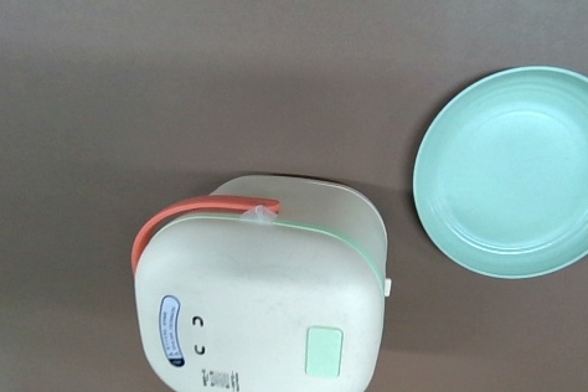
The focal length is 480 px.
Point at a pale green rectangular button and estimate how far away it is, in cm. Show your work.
Location: (325, 352)
Edge pixels: (307, 351), (341, 353)
Size in the image = √((341 - 307)² + (353 - 351)²) = 34 px
True size ≈ 2.6 cm
Depth = focal length × true size / size in the image = 480 × 2.6 / 34 = 36.7 cm
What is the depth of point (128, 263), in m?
0.551
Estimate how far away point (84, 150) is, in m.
0.498
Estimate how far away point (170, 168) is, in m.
0.496
